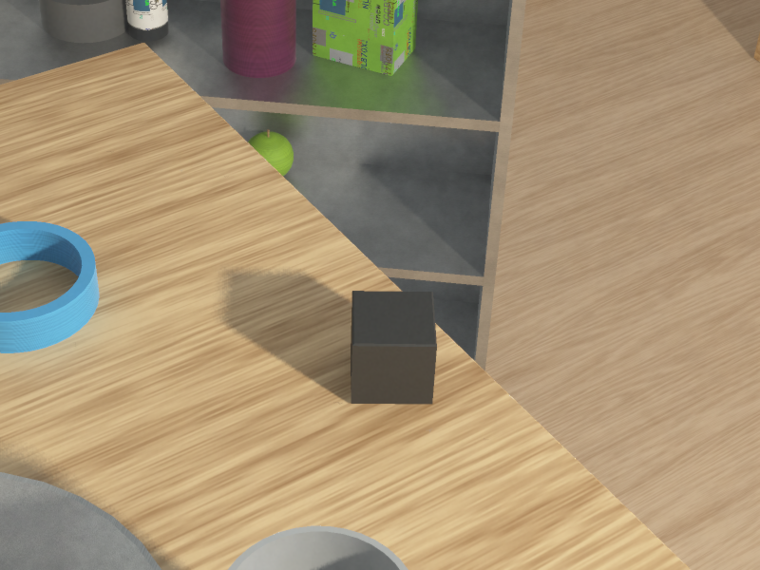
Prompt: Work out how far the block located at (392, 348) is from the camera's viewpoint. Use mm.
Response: around 756 millimeters

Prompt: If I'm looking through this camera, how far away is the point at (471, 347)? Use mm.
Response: around 1870 millimeters

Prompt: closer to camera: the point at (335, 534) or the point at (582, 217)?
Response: the point at (335, 534)

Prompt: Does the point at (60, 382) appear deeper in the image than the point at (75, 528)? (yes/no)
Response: yes

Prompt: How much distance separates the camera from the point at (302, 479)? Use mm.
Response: around 740 millimeters

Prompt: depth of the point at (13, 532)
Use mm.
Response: around 678 millimeters

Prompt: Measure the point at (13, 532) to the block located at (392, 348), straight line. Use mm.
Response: around 215 millimeters

